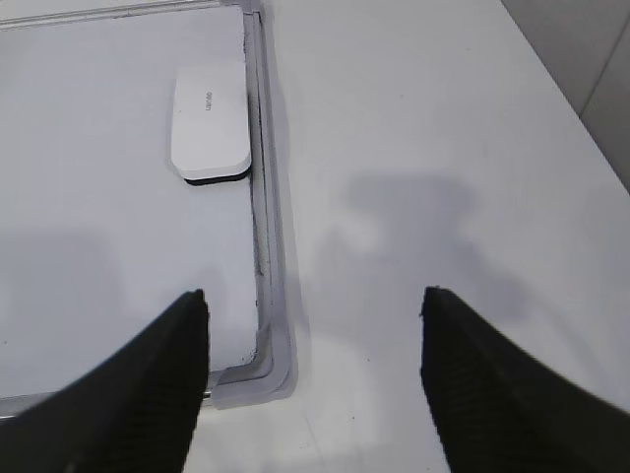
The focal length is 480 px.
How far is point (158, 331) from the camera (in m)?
0.10
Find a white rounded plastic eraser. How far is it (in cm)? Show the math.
Pixel: (211, 117)
Opposite edges: (172, 123), (247, 118)
Apparent size = sqrt((247 - 172)**2 + (123 - 118)**2) = 75 px
Physical size ~ 6.0 cm
Distance from the camera = focal length * physical size / apparent size = 480 * 6.0 / 75 = 38.4 cm
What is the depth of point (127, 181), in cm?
40.2
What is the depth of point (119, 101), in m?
0.46
